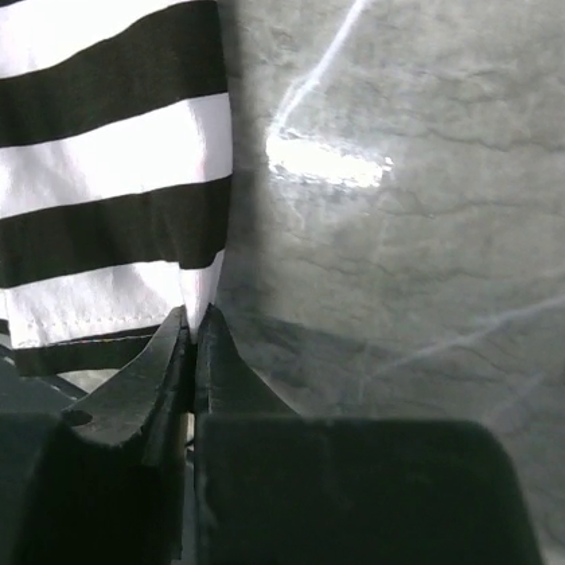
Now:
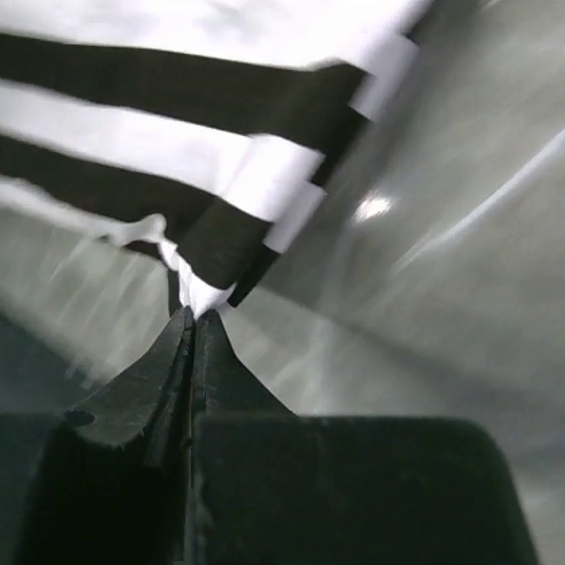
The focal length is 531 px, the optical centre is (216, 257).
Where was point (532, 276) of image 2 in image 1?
[439, 78]
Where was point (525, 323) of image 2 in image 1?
[445, 148]
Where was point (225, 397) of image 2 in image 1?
on the gripper
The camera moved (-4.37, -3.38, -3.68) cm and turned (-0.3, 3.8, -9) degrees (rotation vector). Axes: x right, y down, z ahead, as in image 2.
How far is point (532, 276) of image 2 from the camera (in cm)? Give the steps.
Match in image 1: (439, 78)
Lens distortion: small
Corrected for the turn = (439, 78) rotated by (0.3, -3.8, 9) degrees = (424, 113)
Disparity in y = 113 - 276 = -163 px
Pixels from centre = 113 - 257 = -144 px
Depth = (focal length × move down - pixels from centre × move ahead) / disparity = (531 × (-3.38) - (-144) × (-3.68)) / (-163) = (-1794.78 - 529.92) / (-163) = -2324.7 / (-163) = 14.3 cm
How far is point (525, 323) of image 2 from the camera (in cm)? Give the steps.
Match in image 1: (445, 148)
Lens distortion: small
Corrected for the turn = (445, 148) rotated by (0.3, -3.8, 9) degrees = (419, 182)
Disparity in y = 182 - 323 = -141 px
Pixels from centre = 182 - 257 = -75 px
Depth = (focal length × move down - pixels from centre × move ahead) / disparity = (531 × (-3.38) - (-75) × (-3.68)) / (-141) = (-1794.78 - 276) / (-141) = -2070.78 / (-141) = 14.7 cm
